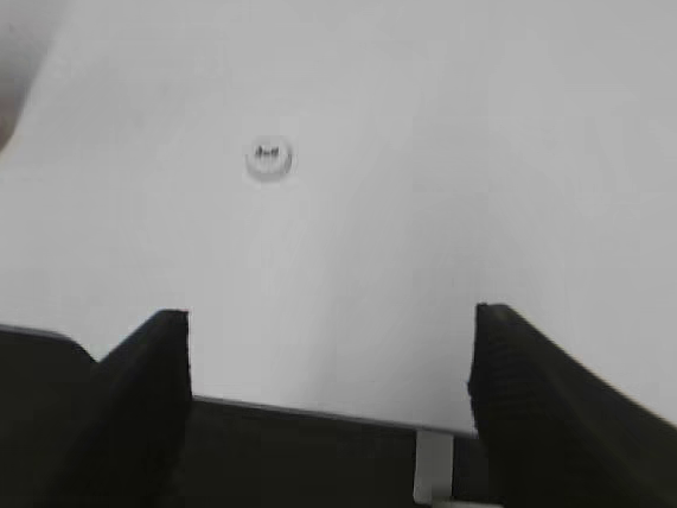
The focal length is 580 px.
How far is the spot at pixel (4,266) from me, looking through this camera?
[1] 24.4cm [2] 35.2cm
2

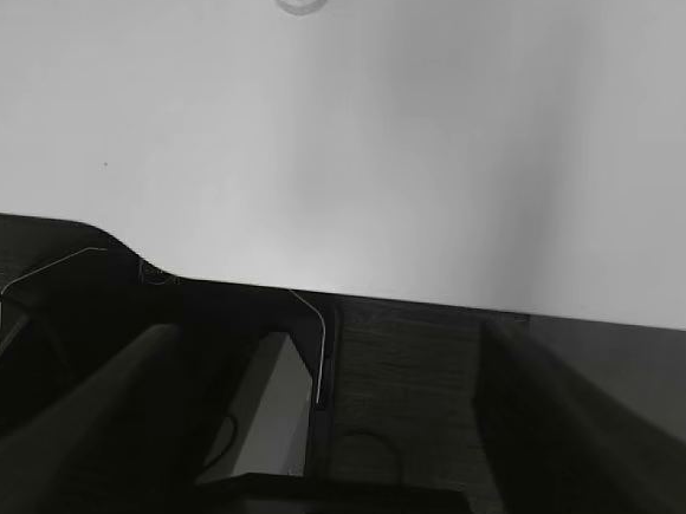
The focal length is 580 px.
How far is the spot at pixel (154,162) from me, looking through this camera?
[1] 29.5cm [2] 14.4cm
1

